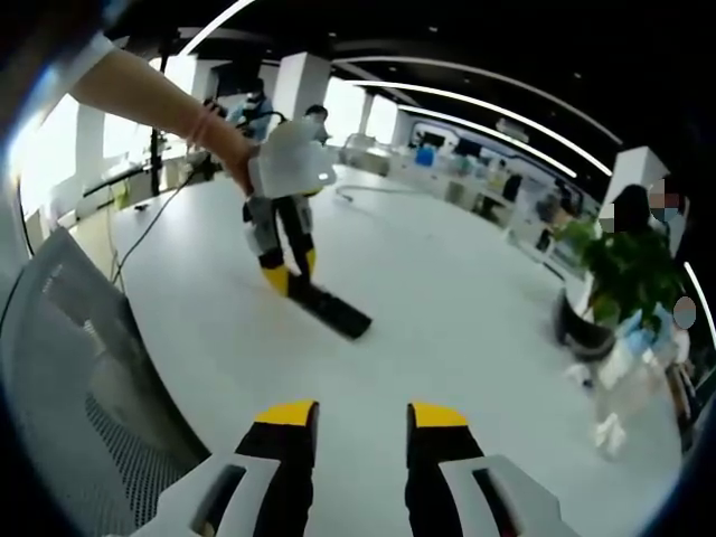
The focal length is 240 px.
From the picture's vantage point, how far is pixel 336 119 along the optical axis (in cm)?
368.9

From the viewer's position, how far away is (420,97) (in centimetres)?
370.4

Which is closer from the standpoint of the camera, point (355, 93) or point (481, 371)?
point (481, 371)

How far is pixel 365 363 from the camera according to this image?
24.4cm

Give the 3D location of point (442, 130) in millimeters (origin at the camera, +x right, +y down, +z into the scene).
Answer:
(1786, -3413, 4001)

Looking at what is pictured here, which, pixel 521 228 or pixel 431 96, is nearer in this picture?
pixel 521 228

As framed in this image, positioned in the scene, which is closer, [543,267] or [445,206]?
[543,267]

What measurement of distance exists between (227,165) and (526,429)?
17.95 inches

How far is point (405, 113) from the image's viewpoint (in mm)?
4109

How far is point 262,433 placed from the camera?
75 mm

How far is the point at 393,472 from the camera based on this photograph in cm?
15.4

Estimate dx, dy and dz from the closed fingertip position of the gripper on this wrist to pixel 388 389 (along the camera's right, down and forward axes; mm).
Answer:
(19, 45, 95)

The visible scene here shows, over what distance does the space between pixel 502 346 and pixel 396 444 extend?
22.9 centimetres

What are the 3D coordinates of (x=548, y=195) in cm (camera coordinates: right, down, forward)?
(249.3, -124.6, 218.6)

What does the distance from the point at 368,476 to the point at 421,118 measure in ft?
18.785

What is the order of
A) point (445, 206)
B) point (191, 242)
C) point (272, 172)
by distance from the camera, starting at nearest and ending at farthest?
point (272, 172), point (191, 242), point (445, 206)

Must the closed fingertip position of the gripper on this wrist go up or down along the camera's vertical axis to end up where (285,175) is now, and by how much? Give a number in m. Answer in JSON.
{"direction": "up", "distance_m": 0.163}

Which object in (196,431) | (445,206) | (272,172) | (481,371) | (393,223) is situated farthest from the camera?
(445,206)

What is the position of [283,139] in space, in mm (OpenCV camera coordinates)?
(-68, -136, 176)

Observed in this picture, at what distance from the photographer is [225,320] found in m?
0.245

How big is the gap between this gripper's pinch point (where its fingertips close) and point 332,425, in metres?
0.090

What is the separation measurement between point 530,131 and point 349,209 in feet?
16.753

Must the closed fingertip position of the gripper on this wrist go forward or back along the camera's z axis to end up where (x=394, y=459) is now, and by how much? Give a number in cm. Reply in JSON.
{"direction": "forward", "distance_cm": 3.7}

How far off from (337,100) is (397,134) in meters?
1.625

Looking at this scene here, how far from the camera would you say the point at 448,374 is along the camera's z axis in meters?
0.250

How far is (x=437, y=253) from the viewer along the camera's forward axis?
502mm

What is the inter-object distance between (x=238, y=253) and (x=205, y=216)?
20.9cm
